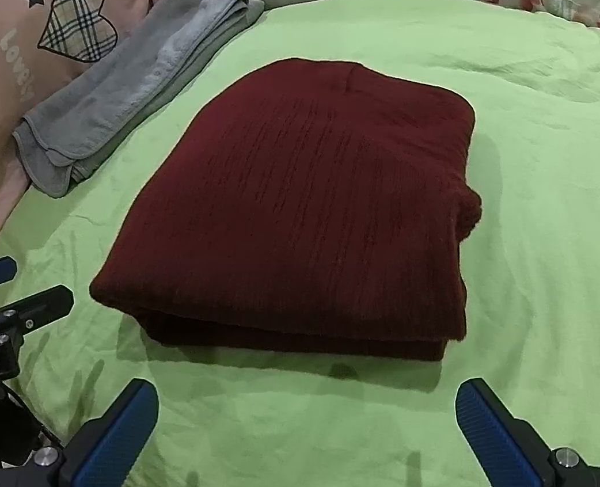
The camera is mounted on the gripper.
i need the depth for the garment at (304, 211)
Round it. Around 7in.
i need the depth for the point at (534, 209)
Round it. Around 8in.
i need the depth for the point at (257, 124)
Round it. Around 9in.
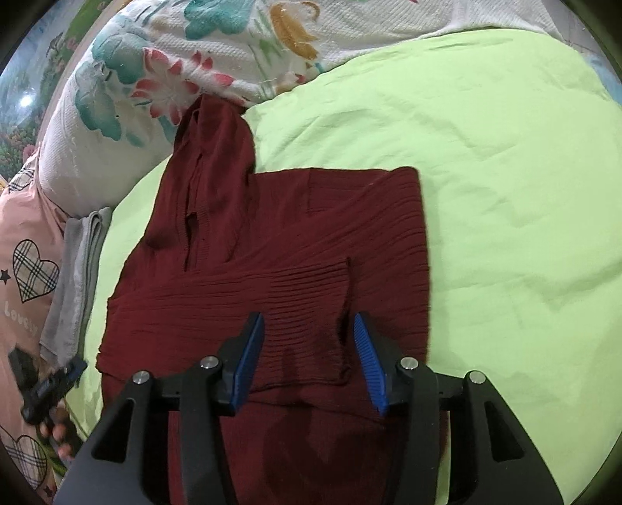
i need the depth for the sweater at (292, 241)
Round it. Around 8in.
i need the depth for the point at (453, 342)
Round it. Around 4in.
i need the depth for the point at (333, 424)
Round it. Around 5in.
